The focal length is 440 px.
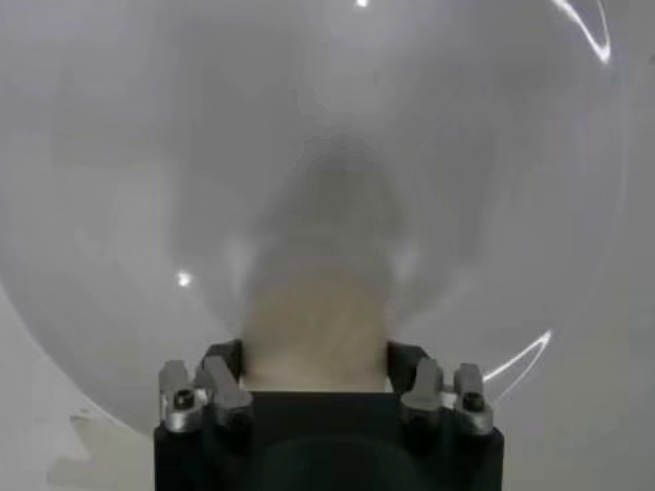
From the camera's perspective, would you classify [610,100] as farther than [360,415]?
Yes

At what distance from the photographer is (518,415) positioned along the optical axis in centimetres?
27.0

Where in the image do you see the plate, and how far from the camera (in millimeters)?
(116, 200), 216 millimeters

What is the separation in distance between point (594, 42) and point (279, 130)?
16.7 cm

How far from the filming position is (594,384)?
0.275m

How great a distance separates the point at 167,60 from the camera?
0.211 meters

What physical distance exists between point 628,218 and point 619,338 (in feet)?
0.236

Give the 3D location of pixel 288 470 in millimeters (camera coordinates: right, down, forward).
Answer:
(-11, 65, 125)

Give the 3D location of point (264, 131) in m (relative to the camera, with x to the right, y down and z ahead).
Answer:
(-0.033, -0.059, 0.224)

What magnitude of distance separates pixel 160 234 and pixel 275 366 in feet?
0.298

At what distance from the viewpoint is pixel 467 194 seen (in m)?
0.245

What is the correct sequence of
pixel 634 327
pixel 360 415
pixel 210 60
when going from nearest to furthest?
pixel 360 415, pixel 210 60, pixel 634 327

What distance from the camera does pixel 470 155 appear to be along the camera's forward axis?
24.2 centimetres

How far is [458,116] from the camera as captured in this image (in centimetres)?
23.8

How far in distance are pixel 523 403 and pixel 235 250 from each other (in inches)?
7.65

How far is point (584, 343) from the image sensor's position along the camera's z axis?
271 mm

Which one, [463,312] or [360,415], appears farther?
[463,312]

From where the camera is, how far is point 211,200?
8.78 inches

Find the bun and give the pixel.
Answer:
[315,314]
